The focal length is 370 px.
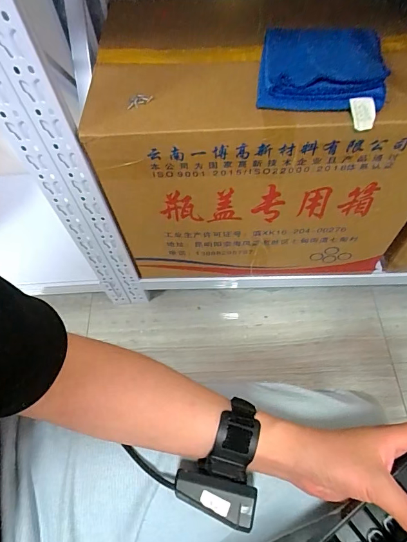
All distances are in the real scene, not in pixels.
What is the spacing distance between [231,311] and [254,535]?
698 mm

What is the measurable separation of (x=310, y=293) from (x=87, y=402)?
2.743ft

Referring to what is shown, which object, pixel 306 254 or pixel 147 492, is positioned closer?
pixel 147 492

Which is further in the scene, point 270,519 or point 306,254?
point 306,254

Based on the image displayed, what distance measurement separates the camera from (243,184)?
24.56 inches

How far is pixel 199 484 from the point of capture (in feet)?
1.005

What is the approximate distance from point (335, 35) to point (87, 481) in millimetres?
675

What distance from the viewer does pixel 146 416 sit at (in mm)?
309

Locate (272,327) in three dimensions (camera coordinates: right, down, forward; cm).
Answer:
(18.9, 15.4, 100.3)

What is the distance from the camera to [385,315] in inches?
39.68

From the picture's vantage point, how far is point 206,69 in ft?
2.012

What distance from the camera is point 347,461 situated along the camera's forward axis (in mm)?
290

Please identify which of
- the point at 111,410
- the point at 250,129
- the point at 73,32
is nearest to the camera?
the point at 111,410

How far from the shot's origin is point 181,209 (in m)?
0.687

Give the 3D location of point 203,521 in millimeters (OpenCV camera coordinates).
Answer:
(0, 232, 340)

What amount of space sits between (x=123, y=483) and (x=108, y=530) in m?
0.040

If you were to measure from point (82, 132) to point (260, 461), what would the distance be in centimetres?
48.9

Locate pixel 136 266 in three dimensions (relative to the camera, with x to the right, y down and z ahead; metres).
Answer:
(-0.160, -0.010, 0.882)

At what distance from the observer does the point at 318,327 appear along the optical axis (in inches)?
39.56

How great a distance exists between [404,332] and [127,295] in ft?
2.486

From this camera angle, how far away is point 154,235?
2.500 ft

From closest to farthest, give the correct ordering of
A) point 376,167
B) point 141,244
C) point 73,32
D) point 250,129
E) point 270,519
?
point 270,519, point 250,129, point 376,167, point 141,244, point 73,32

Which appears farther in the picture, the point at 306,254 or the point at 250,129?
the point at 306,254
